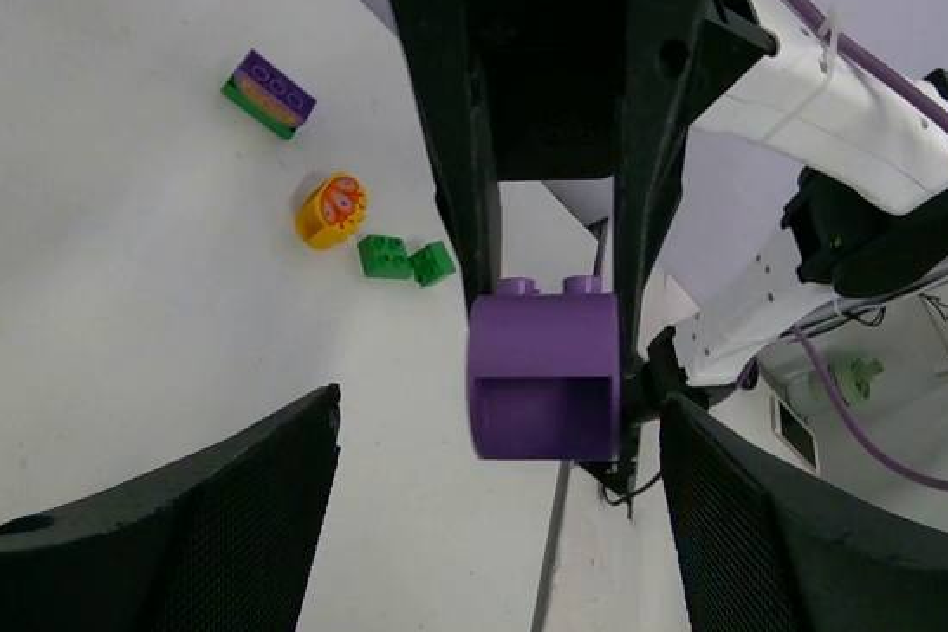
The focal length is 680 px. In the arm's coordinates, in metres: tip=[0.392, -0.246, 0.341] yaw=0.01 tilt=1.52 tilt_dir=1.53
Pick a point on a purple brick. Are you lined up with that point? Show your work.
Purple brick: pixel (543, 373)
Going straight down, the gripper lands at: (70, 615)
Error right in the image ≈ 0.004 m
Error up in the image ≈ 0.005 m
Image right, in the arm's axes = (cos(yaw), sin(yaw)) = (cos(0.01), sin(0.01)) = (1.000, 0.010)
Image up, in the arm's axes = (-sin(yaw), cos(yaw)) = (-0.010, 1.000)
Move = error right × image right + error up × image up = 0.004 × (1.000, 0.010) + 0.005 × (-0.010, 1.000) = (0.004, 0.005) m
Target = tip + move = (0.392, -0.246) + (0.004, 0.005) = (0.396, -0.241) m
Distance to move = √(0.004² + 0.005²) = 0.006 m
Lined up (within 0.02 m)? 0.006 < 0.02, so yes
